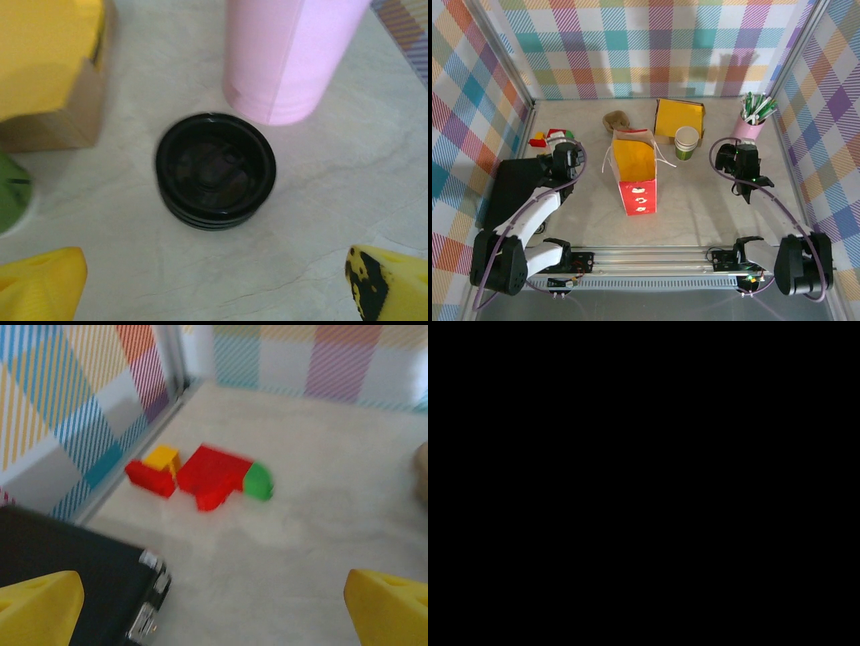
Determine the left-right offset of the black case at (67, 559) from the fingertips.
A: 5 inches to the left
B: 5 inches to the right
A: 5 inches to the left
